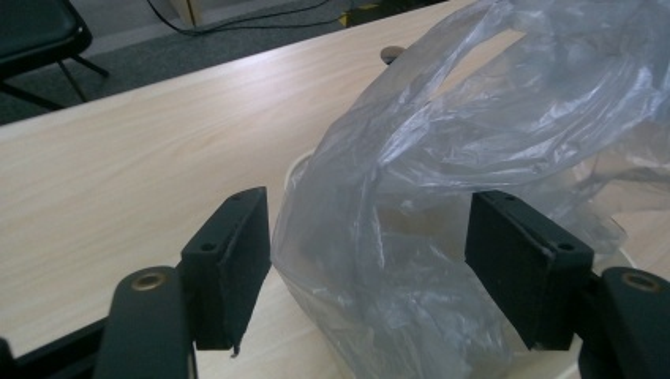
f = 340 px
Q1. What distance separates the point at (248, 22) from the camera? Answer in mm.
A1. It's 1514 mm away.

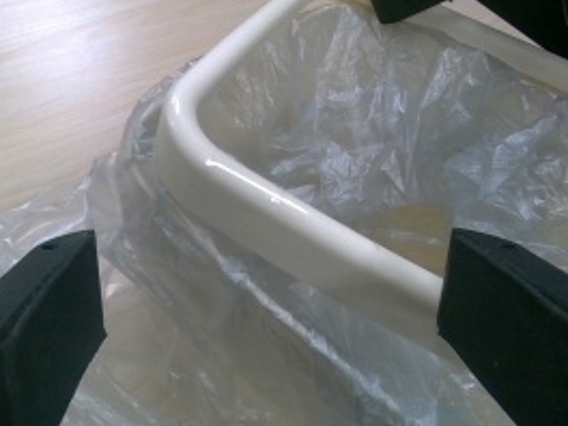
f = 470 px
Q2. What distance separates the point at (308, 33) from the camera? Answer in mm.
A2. It's 205 mm away.

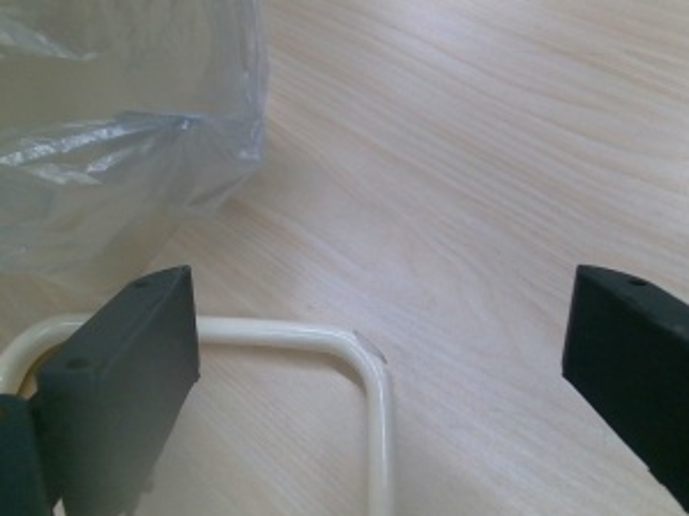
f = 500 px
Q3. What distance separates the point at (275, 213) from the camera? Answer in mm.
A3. It's 239 mm away.

